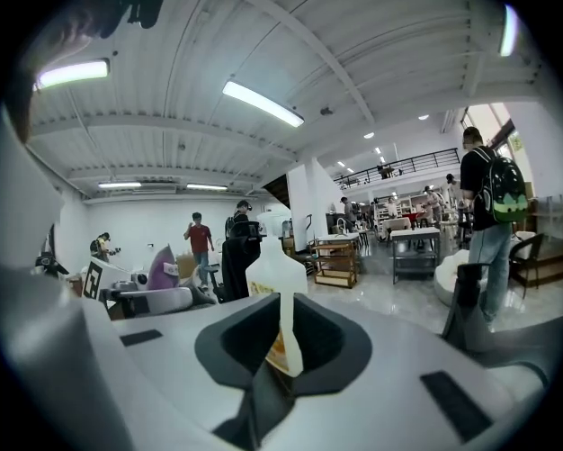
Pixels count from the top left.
Operator: What's the depth of the spot at (265, 267) in this frame? Use a full sentence.
Robot: In camera coordinates, the spot at (265, 267) has a depth of 0.19 m.
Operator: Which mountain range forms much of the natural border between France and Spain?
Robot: The Pyrenees
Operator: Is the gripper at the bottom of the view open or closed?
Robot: Closed or nearly closed
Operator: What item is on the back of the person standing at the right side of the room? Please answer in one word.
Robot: Backpack
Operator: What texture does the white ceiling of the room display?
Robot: Ridged, corrugated panels
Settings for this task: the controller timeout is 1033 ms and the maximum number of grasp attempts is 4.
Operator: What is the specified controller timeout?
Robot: The controller timeout is 1033 ms.
